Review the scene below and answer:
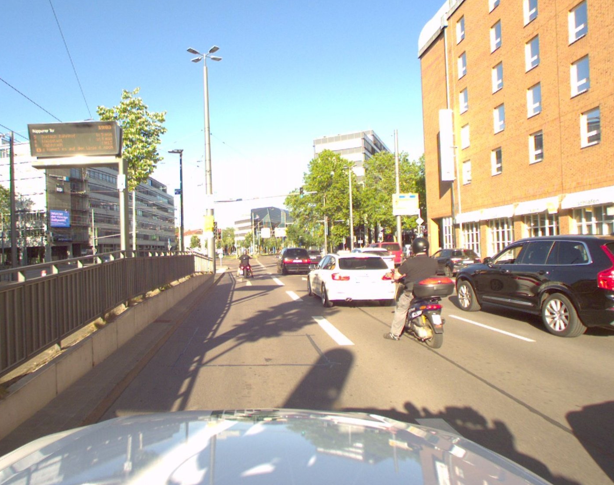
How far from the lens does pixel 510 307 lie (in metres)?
9.39

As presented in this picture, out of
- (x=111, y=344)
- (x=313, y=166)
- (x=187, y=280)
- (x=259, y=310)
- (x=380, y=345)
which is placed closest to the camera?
(x=111, y=344)

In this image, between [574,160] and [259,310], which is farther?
[574,160]

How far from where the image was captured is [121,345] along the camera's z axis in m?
5.88

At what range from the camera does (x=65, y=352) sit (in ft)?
13.6

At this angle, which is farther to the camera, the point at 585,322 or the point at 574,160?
the point at 574,160

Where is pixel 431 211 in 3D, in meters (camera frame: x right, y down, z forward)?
(11.06, -2.78, 41.78)

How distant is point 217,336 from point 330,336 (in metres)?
2.01

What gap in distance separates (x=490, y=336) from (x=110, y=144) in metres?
7.61

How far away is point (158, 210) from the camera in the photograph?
3751 centimetres

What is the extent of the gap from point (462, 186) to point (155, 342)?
109 feet

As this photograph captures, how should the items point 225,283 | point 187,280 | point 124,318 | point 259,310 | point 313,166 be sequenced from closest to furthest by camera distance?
point 124,318, point 259,310, point 187,280, point 225,283, point 313,166

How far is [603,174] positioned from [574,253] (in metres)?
18.0

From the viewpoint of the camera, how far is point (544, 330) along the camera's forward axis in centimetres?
853

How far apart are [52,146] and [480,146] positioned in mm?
31610

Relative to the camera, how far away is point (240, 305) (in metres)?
12.0

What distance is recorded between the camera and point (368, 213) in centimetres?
8216

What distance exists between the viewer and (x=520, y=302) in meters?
9.05

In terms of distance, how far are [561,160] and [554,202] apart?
2406 mm

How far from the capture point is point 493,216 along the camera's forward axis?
31.4 m

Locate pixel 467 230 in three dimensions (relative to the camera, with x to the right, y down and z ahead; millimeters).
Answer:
(12135, -882, 35890)

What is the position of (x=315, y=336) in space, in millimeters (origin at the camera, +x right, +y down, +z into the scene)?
(75, 1642, 7512)

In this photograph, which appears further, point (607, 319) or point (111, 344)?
point (607, 319)
